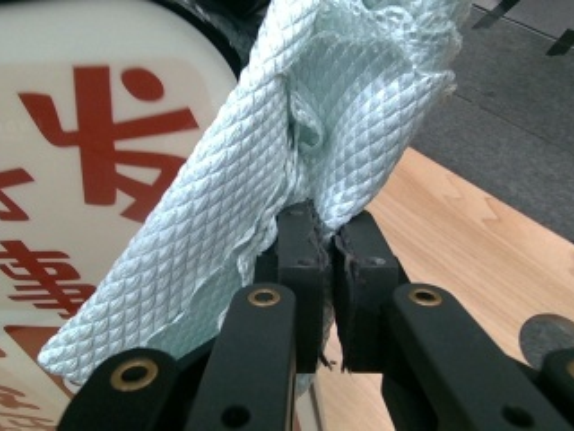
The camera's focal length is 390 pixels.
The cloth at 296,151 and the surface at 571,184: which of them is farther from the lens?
The farther one is the surface at 571,184.
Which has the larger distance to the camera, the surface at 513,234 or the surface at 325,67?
The surface at 513,234, I'd say.
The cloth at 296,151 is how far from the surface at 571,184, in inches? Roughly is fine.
Around 48 inches.
